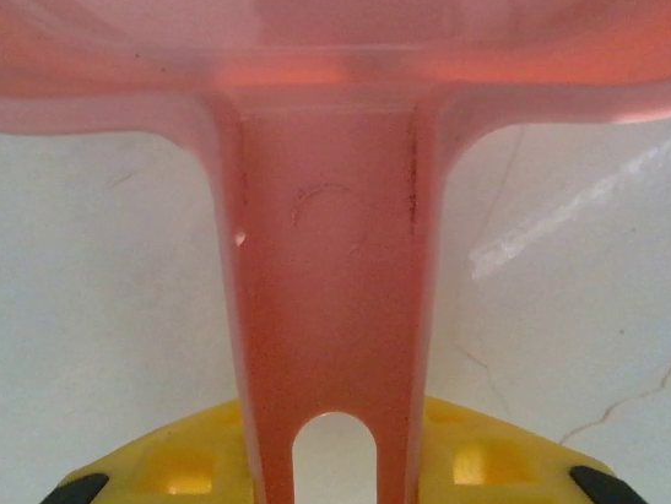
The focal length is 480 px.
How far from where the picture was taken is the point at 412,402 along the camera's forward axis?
0.073 meters

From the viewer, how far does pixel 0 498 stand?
0.112 meters

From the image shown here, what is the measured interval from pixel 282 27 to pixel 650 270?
8.1 cm

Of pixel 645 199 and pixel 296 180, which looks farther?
pixel 645 199

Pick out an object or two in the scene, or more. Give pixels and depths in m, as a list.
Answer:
- dustpan (330, 253): 0.064 m

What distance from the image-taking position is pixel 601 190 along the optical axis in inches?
3.44

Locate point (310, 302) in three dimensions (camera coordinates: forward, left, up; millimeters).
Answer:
(66, 3, -7)

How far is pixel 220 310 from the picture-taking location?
0.096m

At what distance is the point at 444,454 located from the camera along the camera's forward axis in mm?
70

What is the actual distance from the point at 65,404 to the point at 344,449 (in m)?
0.066

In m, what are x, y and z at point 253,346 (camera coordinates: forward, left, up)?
(0.066, 0.011, -0.013)

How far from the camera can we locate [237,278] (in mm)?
63

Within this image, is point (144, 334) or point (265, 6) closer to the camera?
point (265, 6)

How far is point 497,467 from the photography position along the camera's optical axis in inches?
2.69

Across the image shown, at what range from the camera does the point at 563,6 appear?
0.255 feet

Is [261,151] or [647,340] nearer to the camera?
[261,151]

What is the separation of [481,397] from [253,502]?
0.057 meters

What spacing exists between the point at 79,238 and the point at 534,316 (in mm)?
90
